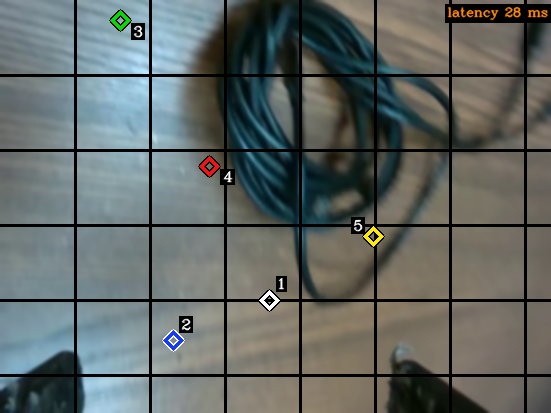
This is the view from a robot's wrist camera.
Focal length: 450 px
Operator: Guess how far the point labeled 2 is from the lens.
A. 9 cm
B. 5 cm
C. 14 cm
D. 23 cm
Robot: D
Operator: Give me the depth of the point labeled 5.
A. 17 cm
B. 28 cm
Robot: B
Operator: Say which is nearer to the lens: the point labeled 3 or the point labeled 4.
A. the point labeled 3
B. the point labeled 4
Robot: A
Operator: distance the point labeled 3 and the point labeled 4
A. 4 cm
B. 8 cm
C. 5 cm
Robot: B
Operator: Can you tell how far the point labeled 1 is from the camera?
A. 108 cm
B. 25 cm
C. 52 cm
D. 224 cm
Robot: B
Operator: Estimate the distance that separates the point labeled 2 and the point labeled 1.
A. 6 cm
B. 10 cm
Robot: A
